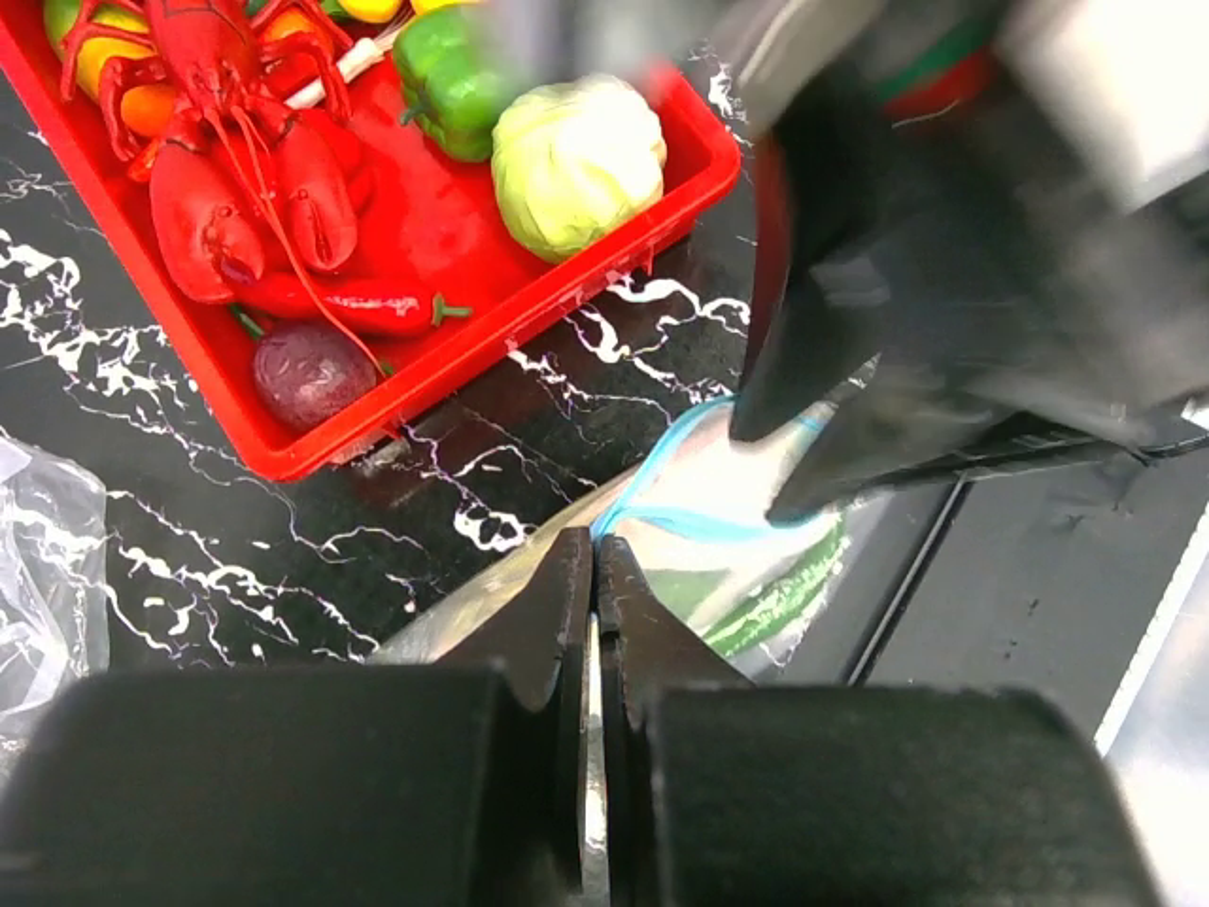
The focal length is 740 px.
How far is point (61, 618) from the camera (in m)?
0.398
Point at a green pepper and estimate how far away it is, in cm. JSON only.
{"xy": [456, 93], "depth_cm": 39.0}
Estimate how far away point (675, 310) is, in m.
0.442
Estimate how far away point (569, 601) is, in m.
0.104
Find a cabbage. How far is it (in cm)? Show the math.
Location: (580, 152)
Opposite edges: (500, 205), (650, 110)
Span in the image = sqrt((650 - 500)**2 + (205 - 110)**2) = 178 px
Actual span ~ 9.2 cm
Depth = focal length * actual span / span in the image = 740 * 9.2 / 178 = 38.2 cm
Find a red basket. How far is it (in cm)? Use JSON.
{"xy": [456, 240], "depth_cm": 44.8}
